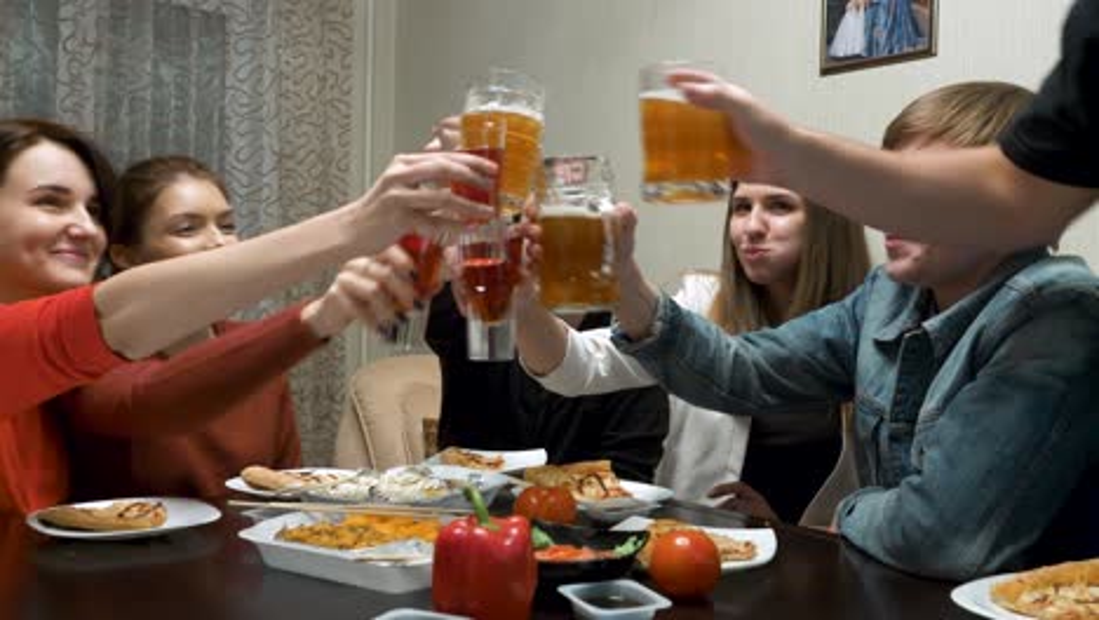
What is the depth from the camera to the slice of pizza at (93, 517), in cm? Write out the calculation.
Edges: (38, 521), (166, 511)
Real size across the line of sight ≈ 17.0 cm
Apparent size = √((166 - 38)² + (521 - 511)²) = 128 px
Focal length ≈ 1040 px
Depth = focal length · real size / apparent size = 1040 · 17.0 / 128 = 138.1 cm
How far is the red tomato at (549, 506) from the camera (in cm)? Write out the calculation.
Edges: (514, 502), (577, 508)
Real size across the line of sight ≈ 8.4 cm
Apparent size = √((577 - 514)² + (508 - 502)²) = 63 px
Depth = focal length · real size / apparent size = 1040 · 8.4 / 63 = 138.7 cm
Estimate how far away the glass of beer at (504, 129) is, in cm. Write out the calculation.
Edges: (503, 69), (503, 215)
Real size across the line of sight ≈ 17.9 cm
Apparent size = 215 - 69 = 146 px
Depth = focal length · real size / apparent size = 1040 · 17.9 / 146 = 127.5 cm
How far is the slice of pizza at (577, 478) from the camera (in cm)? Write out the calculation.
Edges: (523, 476), (629, 495)
Real size across the line of sight ≈ 16.5 cm
Apparent size = √((629 - 523)² + (495 - 476)²) = 108 px
Depth = focal length · real size / apparent size = 1040 · 16.5 / 108 = 158.9 cm
